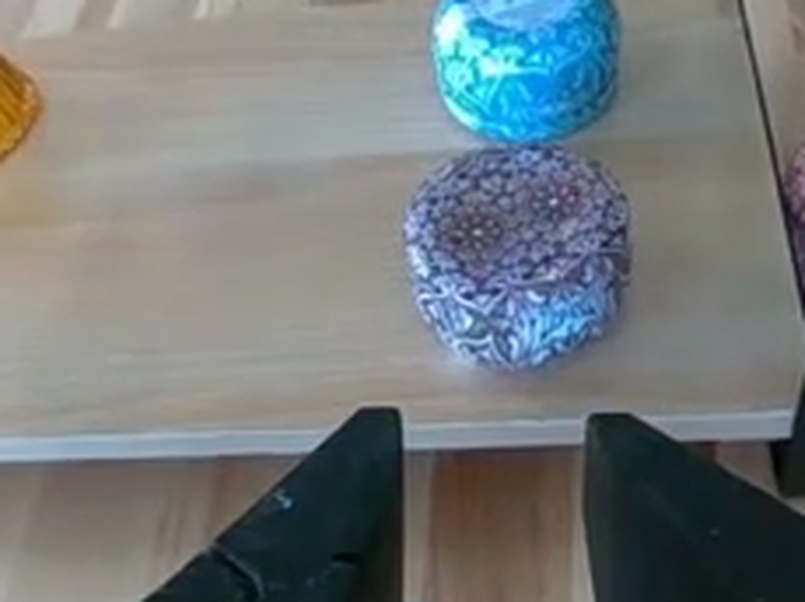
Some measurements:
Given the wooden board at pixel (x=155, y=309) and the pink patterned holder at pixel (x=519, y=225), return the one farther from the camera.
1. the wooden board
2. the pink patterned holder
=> 1
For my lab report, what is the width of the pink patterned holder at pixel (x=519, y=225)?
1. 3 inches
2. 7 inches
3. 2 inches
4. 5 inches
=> 3
